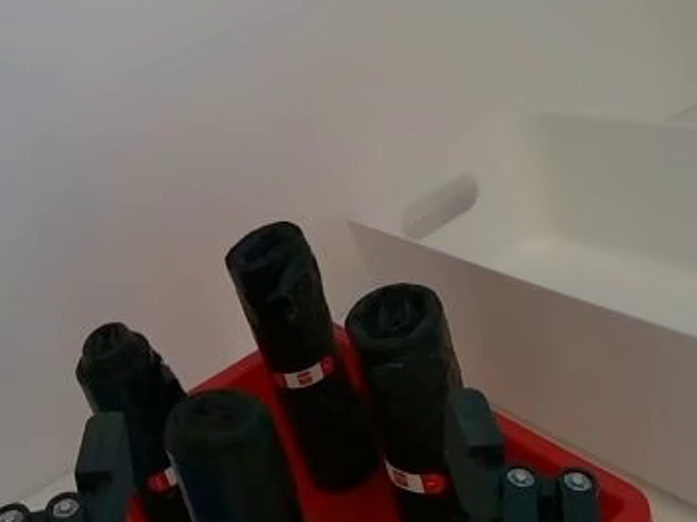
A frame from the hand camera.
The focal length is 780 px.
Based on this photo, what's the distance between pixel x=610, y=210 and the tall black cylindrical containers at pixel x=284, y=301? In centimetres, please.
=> 30.8cm
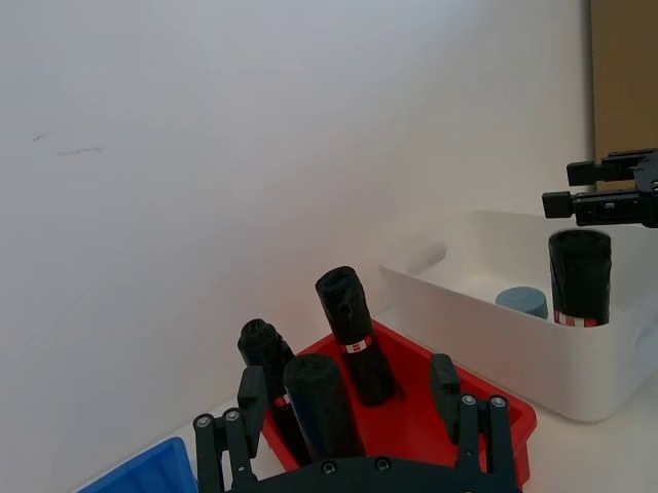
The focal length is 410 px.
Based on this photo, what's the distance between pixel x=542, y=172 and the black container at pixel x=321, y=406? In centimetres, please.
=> 68.1cm
